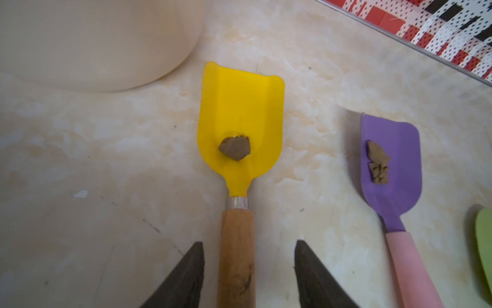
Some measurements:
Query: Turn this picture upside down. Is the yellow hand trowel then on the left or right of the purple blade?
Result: right
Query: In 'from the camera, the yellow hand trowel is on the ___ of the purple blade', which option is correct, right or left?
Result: left
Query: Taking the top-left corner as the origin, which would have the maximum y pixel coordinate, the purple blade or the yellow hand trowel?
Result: the purple blade
